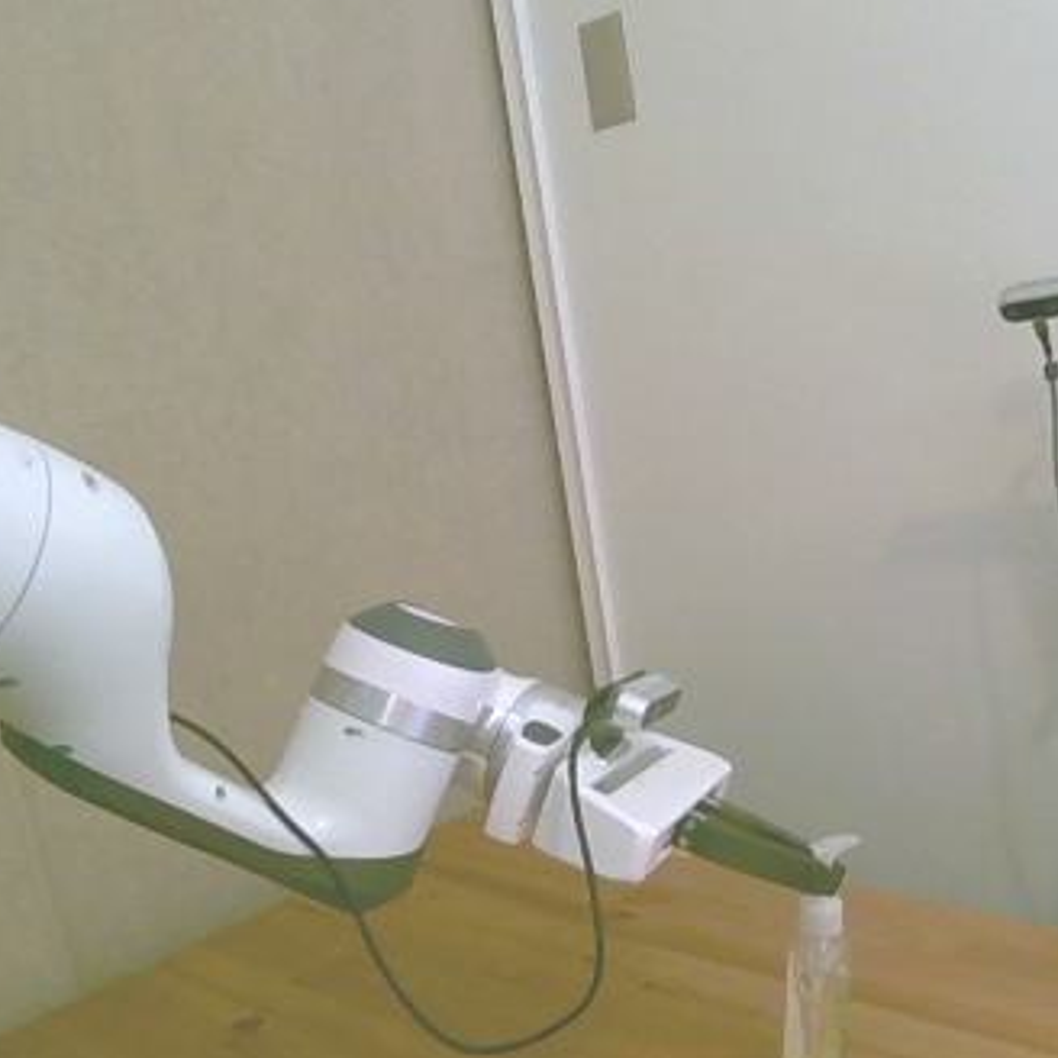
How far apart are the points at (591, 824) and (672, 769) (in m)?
0.124
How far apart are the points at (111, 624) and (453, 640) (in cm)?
21.1
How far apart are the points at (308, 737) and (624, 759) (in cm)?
20.4
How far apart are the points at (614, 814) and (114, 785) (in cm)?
25.7
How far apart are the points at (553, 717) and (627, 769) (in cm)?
6.0
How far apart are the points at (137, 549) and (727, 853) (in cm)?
38.2
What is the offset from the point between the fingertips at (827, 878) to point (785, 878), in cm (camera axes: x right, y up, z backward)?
-2.6, 0.1, 0.5
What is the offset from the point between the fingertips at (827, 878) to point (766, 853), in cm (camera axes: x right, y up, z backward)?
-3.8, 1.7, 0.7
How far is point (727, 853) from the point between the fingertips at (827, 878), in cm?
6.4
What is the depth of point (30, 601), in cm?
52.9
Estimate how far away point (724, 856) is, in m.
0.782
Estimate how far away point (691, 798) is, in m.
0.796
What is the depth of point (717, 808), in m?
0.810
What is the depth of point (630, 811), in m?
0.731
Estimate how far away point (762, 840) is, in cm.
78.0
